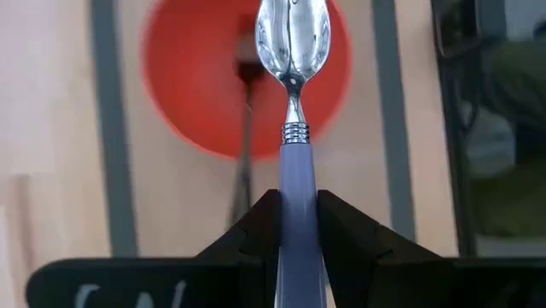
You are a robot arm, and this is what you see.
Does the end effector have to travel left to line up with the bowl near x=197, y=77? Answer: yes
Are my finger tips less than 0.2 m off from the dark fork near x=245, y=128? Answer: yes
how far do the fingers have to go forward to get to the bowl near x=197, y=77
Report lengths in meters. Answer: about 0.154 m
